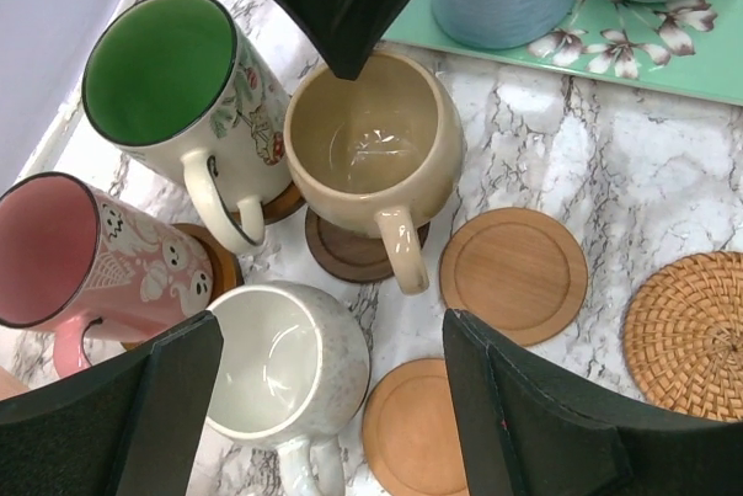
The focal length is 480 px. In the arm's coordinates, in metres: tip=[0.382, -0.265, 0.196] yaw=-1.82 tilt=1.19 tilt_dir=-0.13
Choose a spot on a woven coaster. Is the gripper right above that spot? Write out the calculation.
Woven coaster: at (684, 319)
Where the gripper would land: (415, 367)
Error right in the picture ≈ 0.156 m
Error up in the picture ≈ 0.022 m
Picture right, in the arm's axes = (cos(yaw), sin(yaw)) = (cos(-1.82), sin(-1.82)) = (-0.247, -0.969)
Picture up, in the arm's axes = (-sin(yaw), cos(yaw)) = (0.969, -0.247)
Move = error right × picture right + error up × picture up = 0.156 × (-0.247, -0.969) + 0.022 × (0.969, -0.247) = (-0.017, -0.157) m
New position = tip + move = (0.382, -0.265) + (-0.017, -0.157) = (0.365, -0.422) m
Length of the move = √((-0.017)² + (-0.157)²) = 0.158 m
Lined up (within 0.02 m)? 0.158 ≥ 0.02, so no
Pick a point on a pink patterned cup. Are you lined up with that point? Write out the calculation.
Pink patterned cup: at (69, 261)
Where the gripper would land: (415, 367)
Error right in the picture ≈ -0.201 m
Error up in the picture ≈ 0.063 m
Picture right, in the arm's axes = (cos(yaw), sin(yaw)) = (cos(-1.82), sin(-1.82)) = (-0.247, -0.969)
Picture up, in the arm's axes = (-sin(yaw), cos(yaw)) = (0.969, -0.247)
Move = error right × picture right + error up × picture up = -0.201 × (-0.247, -0.969) + 0.063 × (0.969, -0.247) = (0.111, 0.179) m
New position = tip + move = (0.382, -0.265) + (0.111, 0.179) = (0.493, -0.086) m
Length of the move = √(0.111² + 0.179²) = 0.211 m
Lined up (within 0.02 m)? 0.211 ≥ 0.02, so no
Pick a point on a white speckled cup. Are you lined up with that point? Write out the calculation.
White speckled cup: at (295, 366)
Where the gripper would land: (415, 367)
Error right in the picture ≈ -0.079 m
Error up in the picture ≈ 0.004 m
Picture right, in the arm's axes = (cos(yaw), sin(yaw)) = (cos(-1.82), sin(-1.82)) = (-0.247, -0.969)
Picture up, in the arm's axes = (-sin(yaw), cos(yaw)) = (0.969, -0.247)
Move = error right × picture right + error up × picture up = -0.079 × (-0.247, -0.969) + 0.004 × (0.969, -0.247) = (0.023, 0.076) m
New position = tip + move = (0.382, -0.265) + (0.023, 0.076) = (0.405, -0.189) m
Length of the move = √(0.023² + 0.076²) = 0.079 m
Lined up (within 0.02 m)? 0.079 ≥ 0.02, so no
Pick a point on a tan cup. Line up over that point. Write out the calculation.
Tan cup: at (375, 144)
Where the gripper would land: (415, 367)
Error right in the picture ≈ -0.011 m
Error up in the picture ≈ 0.132 m
Picture right, in the arm's axes = (cos(yaw), sin(yaw)) = (cos(-1.82), sin(-1.82)) = (-0.247, -0.969)
Picture up, in the arm's axes = (-sin(yaw), cos(yaw)) = (0.969, -0.247)
Move = error right × picture right + error up × picture up = -0.011 × (-0.247, -0.969) + 0.132 × (0.969, -0.247) = (0.131, -0.022) m
New position = tip + move = (0.382, -0.265) + (0.131, -0.022) = (0.513, -0.287) m
Length of the move = √(0.131² + (-0.022)²) = 0.133 m
Lined up to begin with (within 0.02 m)? 0.133 ≥ 0.02, so no
